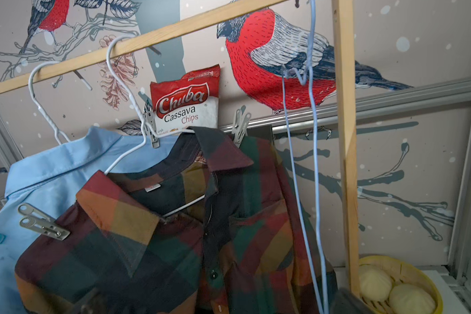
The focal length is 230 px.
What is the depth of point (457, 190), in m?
0.54
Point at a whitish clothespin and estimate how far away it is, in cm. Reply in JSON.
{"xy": [38, 221], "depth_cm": 23.9}
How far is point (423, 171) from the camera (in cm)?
54.4
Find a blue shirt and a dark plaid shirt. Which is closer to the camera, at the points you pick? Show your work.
Blue shirt: at (47, 178), depth: about 30.0 cm
Dark plaid shirt: at (200, 277), depth: about 38.3 cm
Depths: 30.0 < 38.3
Closer to the camera: blue shirt
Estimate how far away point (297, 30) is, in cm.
47.6
